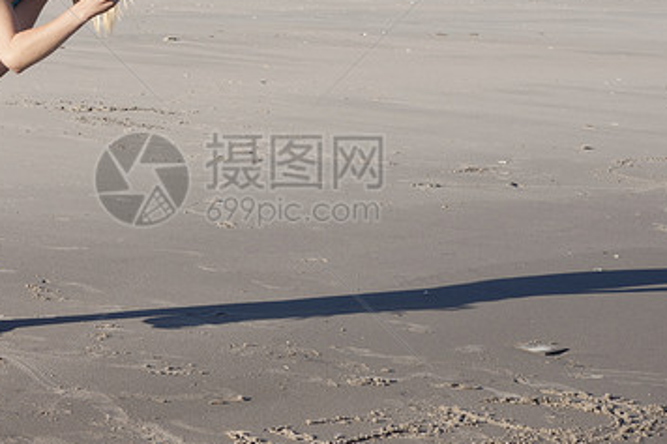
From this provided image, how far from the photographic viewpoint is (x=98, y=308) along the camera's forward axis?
5.39m

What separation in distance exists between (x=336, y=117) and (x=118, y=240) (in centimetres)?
439

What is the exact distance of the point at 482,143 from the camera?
9.74 meters

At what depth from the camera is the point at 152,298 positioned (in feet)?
18.3

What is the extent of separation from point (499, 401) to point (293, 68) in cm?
972

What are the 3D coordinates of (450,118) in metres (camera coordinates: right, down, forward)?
(0.87, -0.77, 10.80)

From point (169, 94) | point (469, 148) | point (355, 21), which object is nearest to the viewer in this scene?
point (469, 148)

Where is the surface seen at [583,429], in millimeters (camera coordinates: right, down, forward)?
(704, 586, 4140)

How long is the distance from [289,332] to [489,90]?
768 centimetres

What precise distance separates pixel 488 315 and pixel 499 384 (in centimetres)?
89

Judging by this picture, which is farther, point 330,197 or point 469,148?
point 469,148

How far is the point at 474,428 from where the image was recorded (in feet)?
13.5

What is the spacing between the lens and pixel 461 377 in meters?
4.65

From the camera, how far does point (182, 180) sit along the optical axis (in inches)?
320

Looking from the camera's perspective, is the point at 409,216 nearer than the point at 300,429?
No

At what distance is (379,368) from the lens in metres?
4.75

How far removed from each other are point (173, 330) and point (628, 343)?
1.60m

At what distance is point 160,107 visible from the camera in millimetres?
10932

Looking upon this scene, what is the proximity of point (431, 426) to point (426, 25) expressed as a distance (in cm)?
1686

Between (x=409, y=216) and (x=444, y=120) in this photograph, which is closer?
(x=409, y=216)

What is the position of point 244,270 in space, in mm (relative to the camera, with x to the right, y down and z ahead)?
(-381, 208, 6157)

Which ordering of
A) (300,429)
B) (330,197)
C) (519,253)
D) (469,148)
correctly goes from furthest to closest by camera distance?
(469,148) → (330,197) → (519,253) → (300,429)

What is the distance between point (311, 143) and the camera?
962 cm
